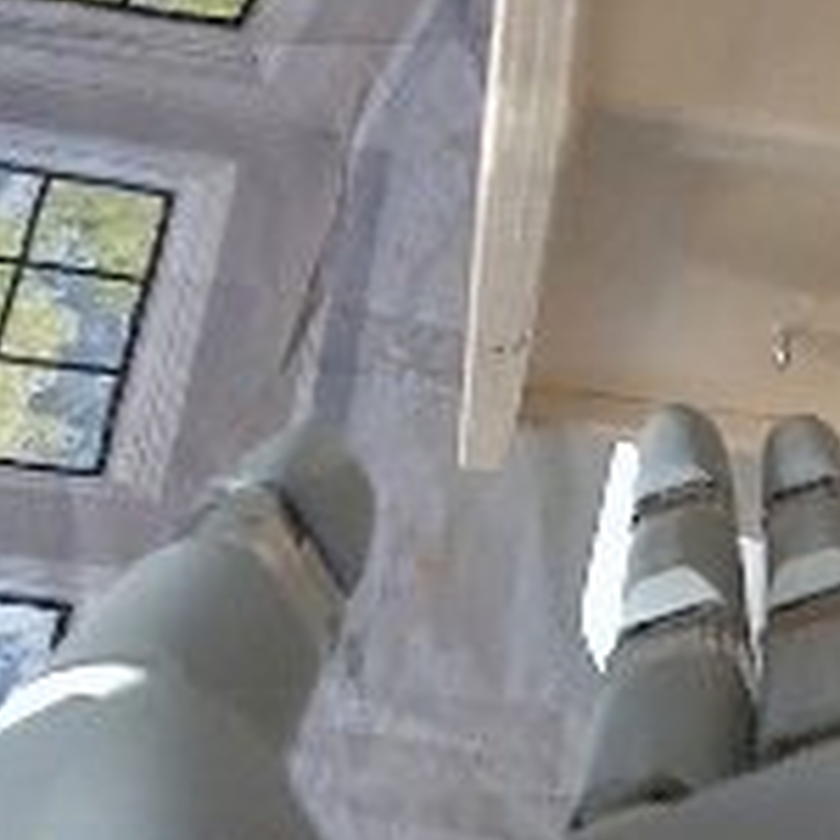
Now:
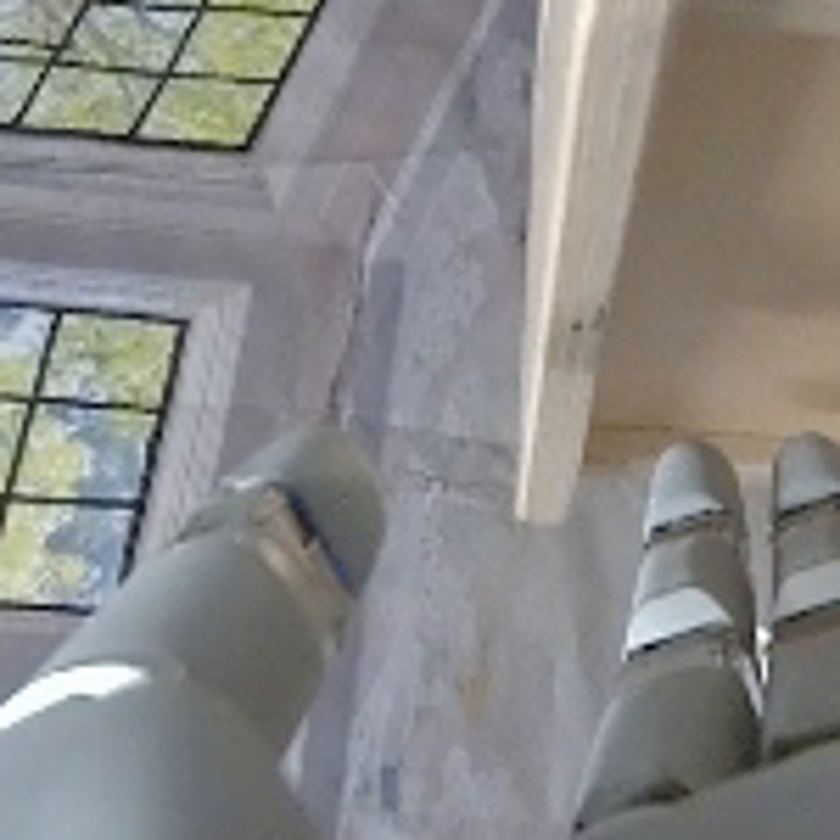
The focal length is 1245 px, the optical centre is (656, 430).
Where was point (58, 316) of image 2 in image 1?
[46, 180]
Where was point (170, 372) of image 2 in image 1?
[155, 244]
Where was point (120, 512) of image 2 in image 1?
[103, 378]
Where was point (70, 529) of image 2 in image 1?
[53, 391]
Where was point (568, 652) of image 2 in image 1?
[533, 547]
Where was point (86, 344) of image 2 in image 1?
[74, 210]
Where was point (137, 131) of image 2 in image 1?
out of view
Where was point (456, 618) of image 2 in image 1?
[426, 501]
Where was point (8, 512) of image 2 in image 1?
out of view
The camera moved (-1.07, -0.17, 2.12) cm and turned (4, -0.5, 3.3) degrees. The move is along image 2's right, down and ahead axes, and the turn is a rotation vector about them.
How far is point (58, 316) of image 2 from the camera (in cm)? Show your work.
Same point in image 1: (46, 180)
Lens distortion: small, but non-square pixels can throw off triangulation
Depth by eye: about 70.8 cm
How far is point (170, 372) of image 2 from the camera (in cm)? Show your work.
Same point in image 1: (155, 244)
Lens distortion: small, but non-square pixels can throw off triangulation
Depth by eye: about 70.2 cm
